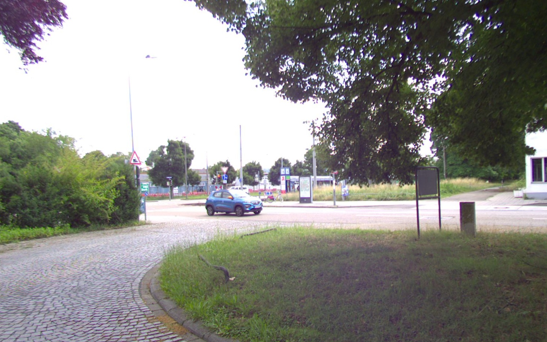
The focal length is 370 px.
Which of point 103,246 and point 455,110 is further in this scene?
point 103,246

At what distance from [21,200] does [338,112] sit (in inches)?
486

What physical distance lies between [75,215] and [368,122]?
1316 centimetres

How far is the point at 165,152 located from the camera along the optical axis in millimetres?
72259

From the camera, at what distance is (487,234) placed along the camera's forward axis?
8.55 metres

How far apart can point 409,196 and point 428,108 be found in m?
22.4

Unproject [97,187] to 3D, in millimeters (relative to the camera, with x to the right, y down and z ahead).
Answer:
(-7686, 714, 16176)

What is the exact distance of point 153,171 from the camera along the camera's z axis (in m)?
62.5

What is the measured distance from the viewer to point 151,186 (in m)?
80.4

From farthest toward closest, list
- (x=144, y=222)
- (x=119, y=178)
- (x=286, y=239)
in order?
(x=144, y=222)
(x=119, y=178)
(x=286, y=239)

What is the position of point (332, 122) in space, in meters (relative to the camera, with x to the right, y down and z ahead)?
(1.41, -1.11, 8.70)

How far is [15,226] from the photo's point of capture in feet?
45.1

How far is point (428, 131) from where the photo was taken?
352 inches

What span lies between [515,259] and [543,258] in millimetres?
459

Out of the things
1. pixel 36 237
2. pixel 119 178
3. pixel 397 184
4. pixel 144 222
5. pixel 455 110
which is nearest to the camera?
pixel 455 110

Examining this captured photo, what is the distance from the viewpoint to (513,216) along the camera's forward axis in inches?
669

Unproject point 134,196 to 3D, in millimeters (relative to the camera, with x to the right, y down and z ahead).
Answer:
(-6719, 1204, 17883)

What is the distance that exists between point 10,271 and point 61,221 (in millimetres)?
7321

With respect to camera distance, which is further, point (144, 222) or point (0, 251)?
point (144, 222)

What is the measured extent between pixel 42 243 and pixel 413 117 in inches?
531

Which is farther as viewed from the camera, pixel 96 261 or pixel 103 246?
pixel 103 246

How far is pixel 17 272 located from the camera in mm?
8220

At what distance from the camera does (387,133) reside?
9129 mm
